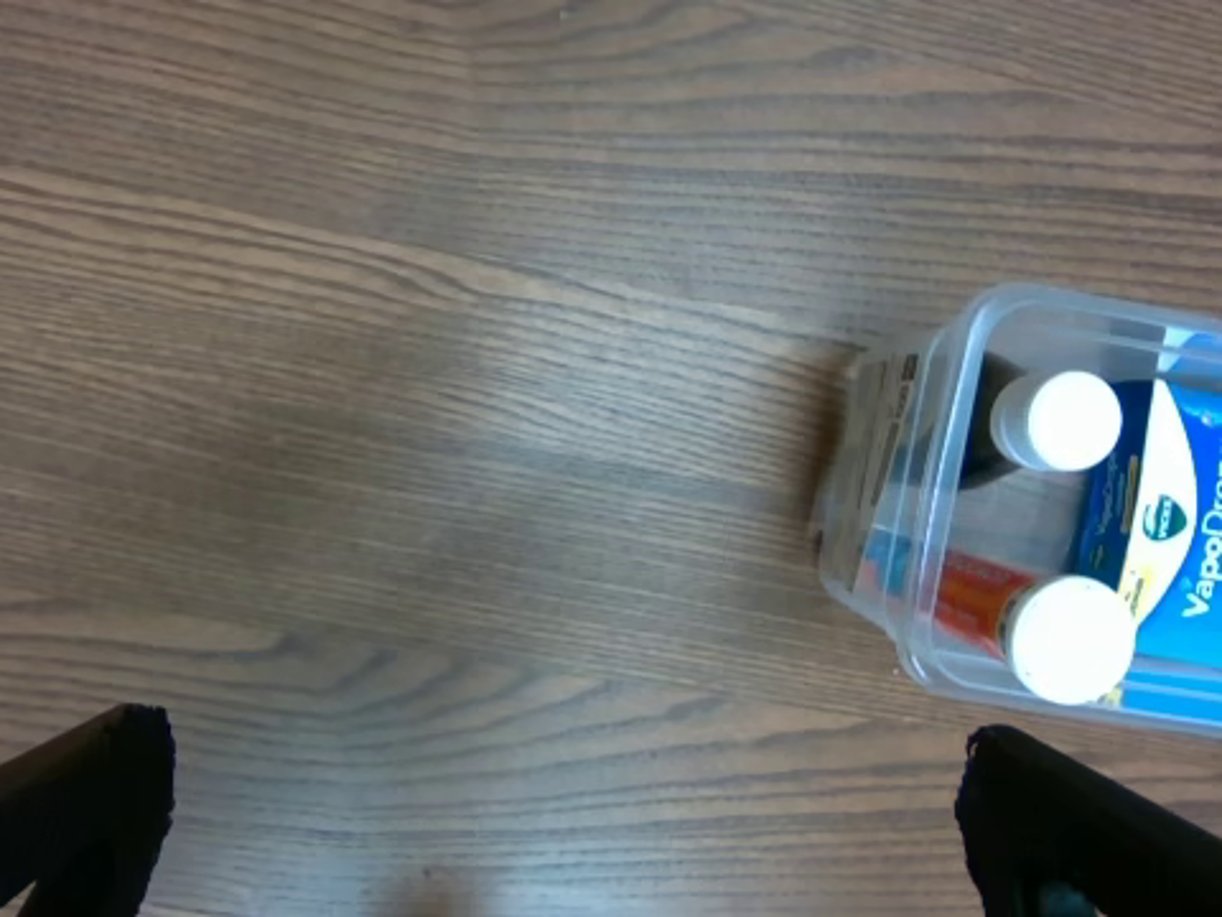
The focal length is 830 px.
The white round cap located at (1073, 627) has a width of 36 mm.
